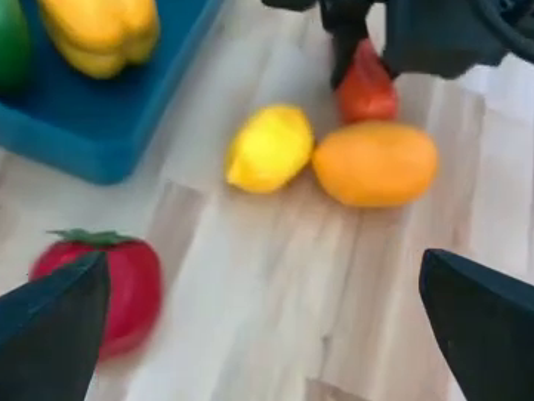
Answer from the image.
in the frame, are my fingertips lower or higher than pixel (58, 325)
In the frame, the fingertips appear higher than pixel (58, 325).
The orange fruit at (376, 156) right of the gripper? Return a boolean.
true
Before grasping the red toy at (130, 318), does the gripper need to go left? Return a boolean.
true
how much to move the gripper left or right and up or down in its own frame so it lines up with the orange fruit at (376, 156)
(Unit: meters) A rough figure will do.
To line the gripper up with the orange fruit at (376, 156) in its own frame, it should move 0.08m right and 0.02m down.
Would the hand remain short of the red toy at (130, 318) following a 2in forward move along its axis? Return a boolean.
true
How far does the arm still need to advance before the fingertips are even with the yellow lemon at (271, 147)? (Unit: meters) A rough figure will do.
Counting only the direction the gripper points, the yellow lemon at (271, 147) is ahead of the jaw tips by 0.18m.
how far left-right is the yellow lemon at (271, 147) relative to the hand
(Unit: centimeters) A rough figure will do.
With respect to the gripper tips, the lateral displacement of the yellow lemon at (271, 147) is 2cm right.
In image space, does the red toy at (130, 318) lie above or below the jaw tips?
The red toy at (130, 318) appears below the jaw tips in the image.
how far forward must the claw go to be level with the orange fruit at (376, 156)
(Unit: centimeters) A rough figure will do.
The fingertips would draw even with the orange fruit at (376, 156) after a forward move of 18cm.
